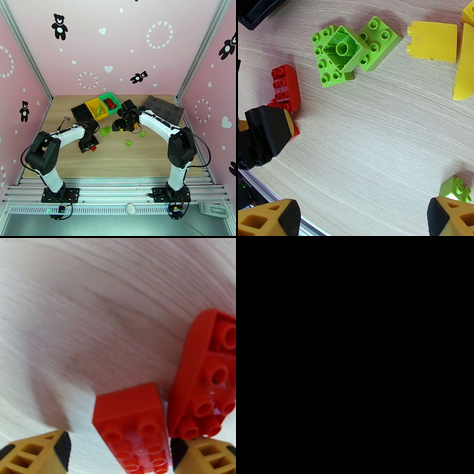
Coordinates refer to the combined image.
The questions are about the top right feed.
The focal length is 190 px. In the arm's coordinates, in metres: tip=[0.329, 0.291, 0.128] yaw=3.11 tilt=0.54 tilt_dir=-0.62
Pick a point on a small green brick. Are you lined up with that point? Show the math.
Small green brick: pixel (455, 189)
Spot straight below the gripper: (414, 141)
Offset right in the image ≈ 0.051 m
Offset up in the image ≈ -0.036 m
Image right, in the arm's axes = (cos(yaw), sin(yaw)) = (cos(3.11), sin(3.11)) = (-1.000, 0.032)
Image up, in the arm's axes = (-sin(yaw), cos(yaw)) = (-0.032, -1.000)
Move = offset right × image right + offset up × image up = 0.051 × (-1.000, 0.032) + (-0.036) × (-0.032, -1.000) = (-0.050, 0.038) m
Goal = tip + move = (0.329, 0.291) + (-0.050, 0.038) = (0.279, 0.329) m
Length of the move = √((-0.050)² + 0.038²) = 0.063 m
Lined up (within 0.02 m)? 0.063 ≥ 0.02, so no
